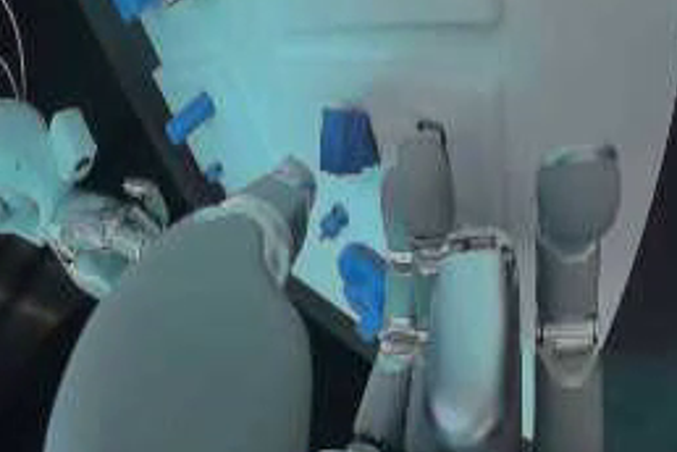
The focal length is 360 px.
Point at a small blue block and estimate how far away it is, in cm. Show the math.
Pixel: (350, 140)
Edge pixels: (321, 140), (376, 140)
Size in pixels = 376 - 321 = 55 px
Physical size: about 2.4 cm
Distance = focal length * physical size / size in pixels = 360 * 2.4 / 55 = 15.7 cm
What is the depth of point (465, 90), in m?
0.111
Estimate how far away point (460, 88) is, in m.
0.111
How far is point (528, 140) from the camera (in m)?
0.106
